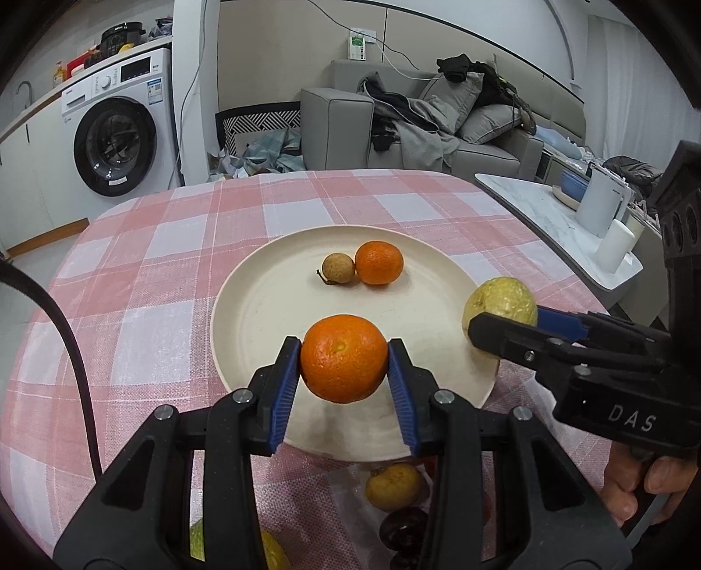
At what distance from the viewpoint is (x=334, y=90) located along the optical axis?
1137 mm

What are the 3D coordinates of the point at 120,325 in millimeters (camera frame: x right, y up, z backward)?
(-192, -44, -169)

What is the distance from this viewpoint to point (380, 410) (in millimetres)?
144

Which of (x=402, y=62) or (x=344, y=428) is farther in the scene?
(x=402, y=62)

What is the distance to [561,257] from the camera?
501 millimetres

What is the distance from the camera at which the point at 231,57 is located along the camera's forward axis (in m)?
1.113

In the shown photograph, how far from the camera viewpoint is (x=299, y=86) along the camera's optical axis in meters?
1.377

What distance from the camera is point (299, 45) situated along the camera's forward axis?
3.895 ft

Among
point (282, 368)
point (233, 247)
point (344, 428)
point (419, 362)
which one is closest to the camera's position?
point (282, 368)

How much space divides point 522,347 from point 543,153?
6.224ft

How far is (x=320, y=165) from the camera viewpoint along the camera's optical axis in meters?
1.117

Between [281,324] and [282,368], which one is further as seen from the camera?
[281,324]

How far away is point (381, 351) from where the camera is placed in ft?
0.366

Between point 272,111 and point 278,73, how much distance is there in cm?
26.4

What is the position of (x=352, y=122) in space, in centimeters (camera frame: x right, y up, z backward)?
(3.5, 58.2, -91.5)

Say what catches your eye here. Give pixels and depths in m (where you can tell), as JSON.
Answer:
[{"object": "brown longan", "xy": [337, 269], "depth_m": 0.209}, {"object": "yellow-green fruit", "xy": [271, 552]}, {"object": "cream plate", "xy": [245, 324], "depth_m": 0.179}, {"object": "yellow fruit", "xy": [394, 486], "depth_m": 0.094}]

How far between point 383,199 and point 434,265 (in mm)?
165

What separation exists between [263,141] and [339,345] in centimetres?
171.0
